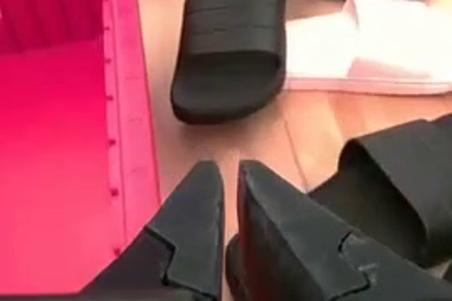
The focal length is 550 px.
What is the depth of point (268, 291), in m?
0.08
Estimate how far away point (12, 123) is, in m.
0.57
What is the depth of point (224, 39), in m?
0.51
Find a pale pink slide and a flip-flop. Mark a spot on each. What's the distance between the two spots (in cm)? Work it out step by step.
Pale pink slide: pixel (392, 46), depth ≈ 50.1 cm
Flip-flop: pixel (231, 54), depth ≈ 50.2 cm
Gap in the image plane ≈ 14.9 cm
Depth gap = 50.2 - 50.1 = 0.1 cm
Straight-line distance = √(gap in the image plane² + depth gap²) = √(14.9² + 0.1²) = 14.9 cm
